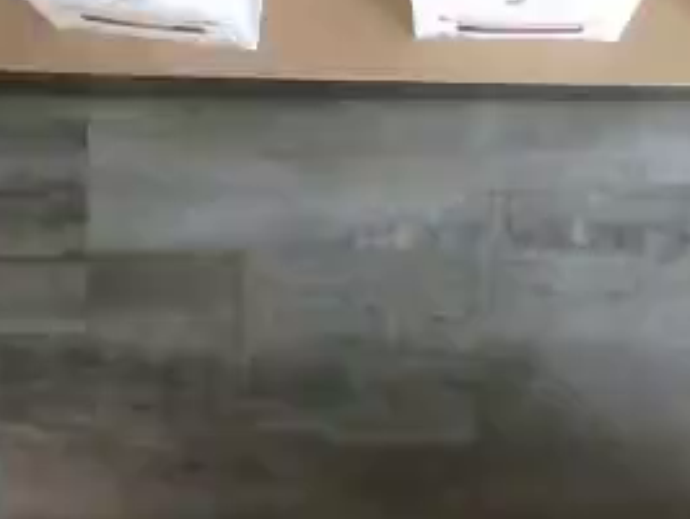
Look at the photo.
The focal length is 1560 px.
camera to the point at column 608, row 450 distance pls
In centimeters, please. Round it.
Around 98 cm

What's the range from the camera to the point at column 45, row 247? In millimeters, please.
Around 1016 mm

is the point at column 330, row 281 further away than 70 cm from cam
Yes

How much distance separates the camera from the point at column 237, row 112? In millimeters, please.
Around 1016 mm

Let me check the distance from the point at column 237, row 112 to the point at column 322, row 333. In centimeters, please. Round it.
Around 15 cm

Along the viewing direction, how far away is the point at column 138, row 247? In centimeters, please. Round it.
Around 101 cm

